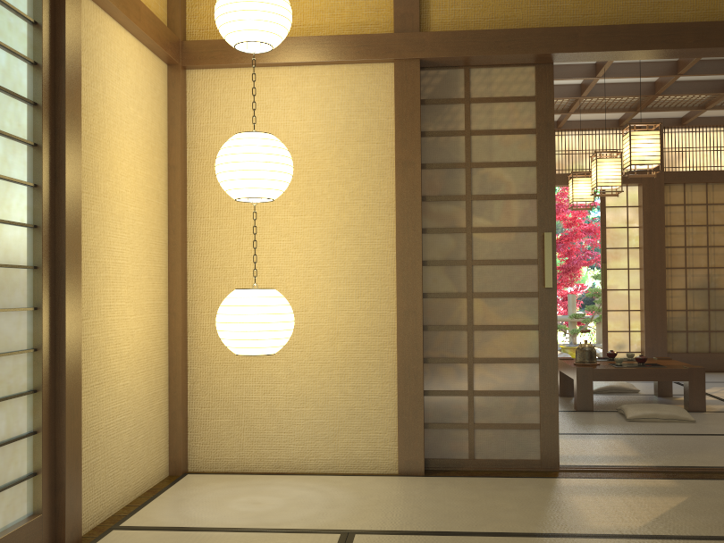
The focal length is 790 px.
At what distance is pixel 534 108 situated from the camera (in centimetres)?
438

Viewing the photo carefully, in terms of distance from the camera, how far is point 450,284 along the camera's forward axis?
4394 mm

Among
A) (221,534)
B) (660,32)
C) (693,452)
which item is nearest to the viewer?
(221,534)

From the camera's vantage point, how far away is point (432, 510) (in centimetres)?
351

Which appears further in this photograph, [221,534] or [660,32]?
[660,32]

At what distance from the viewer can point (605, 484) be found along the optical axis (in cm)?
394

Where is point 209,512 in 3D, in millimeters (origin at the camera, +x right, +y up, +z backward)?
(-676, -1068, -3512)

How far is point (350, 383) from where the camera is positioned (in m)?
4.30

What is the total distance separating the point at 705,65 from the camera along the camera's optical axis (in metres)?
7.12

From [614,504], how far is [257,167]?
7.24ft

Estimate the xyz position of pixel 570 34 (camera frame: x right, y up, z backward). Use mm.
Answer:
(1098, 1249, -4173)

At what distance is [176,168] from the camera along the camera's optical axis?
14.2 ft

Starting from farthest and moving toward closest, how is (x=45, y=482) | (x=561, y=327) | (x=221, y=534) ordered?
(x=561, y=327) → (x=221, y=534) → (x=45, y=482)

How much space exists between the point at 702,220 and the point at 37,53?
8.28 meters

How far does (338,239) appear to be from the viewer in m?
4.32

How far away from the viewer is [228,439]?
4.35 m

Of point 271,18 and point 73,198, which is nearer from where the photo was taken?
point 73,198

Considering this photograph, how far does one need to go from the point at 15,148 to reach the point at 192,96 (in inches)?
68.8

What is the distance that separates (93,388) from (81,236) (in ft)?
2.11

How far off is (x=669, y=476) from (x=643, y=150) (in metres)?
2.48

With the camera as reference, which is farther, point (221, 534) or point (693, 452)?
point (693, 452)

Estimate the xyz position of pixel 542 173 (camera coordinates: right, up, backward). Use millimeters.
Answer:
(989, 537, -4353)

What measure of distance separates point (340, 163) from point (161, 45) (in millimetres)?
1103
